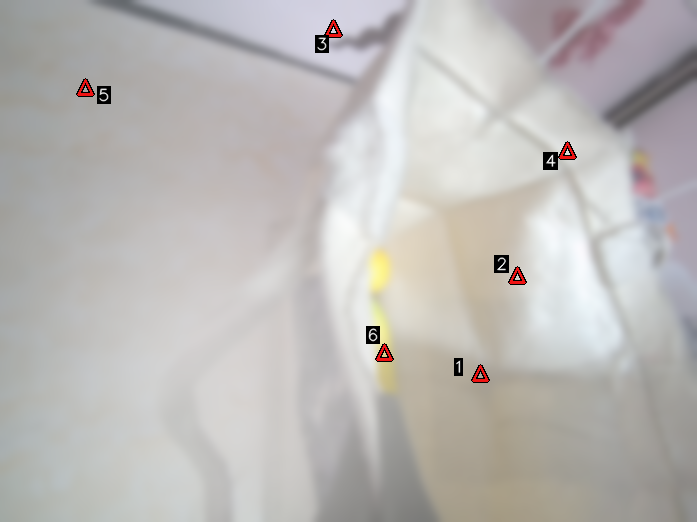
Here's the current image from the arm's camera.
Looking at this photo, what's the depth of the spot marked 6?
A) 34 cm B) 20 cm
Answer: A) 34 cm
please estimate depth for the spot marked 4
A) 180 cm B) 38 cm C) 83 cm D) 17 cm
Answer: D) 17 cm
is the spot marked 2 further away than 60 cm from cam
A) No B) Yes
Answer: A) No
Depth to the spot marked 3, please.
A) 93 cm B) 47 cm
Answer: B) 47 cm
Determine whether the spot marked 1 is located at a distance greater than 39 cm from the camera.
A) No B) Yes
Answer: A) No
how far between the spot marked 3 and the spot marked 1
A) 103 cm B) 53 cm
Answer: B) 53 cm
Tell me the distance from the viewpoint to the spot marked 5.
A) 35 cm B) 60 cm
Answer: A) 35 cm
